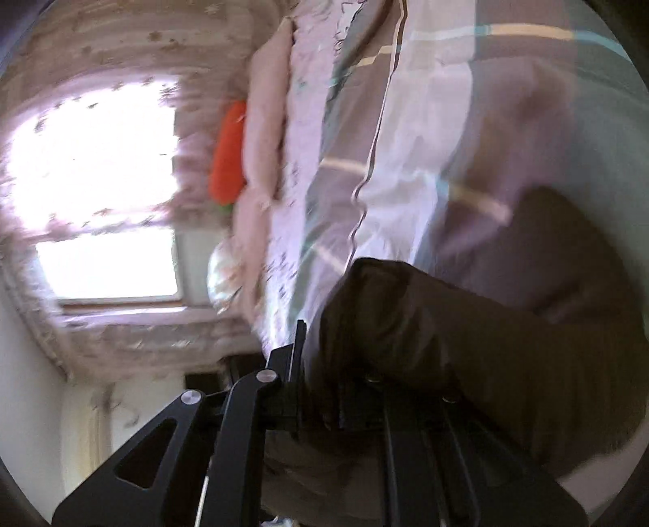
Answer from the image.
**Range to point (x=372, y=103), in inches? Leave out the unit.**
13.7

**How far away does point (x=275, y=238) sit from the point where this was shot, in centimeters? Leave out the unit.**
90.7

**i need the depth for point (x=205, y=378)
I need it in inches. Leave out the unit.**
71.9

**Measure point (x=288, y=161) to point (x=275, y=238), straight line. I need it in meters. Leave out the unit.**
0.292

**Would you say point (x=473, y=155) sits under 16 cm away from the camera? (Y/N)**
N.

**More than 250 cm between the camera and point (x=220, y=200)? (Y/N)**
N.

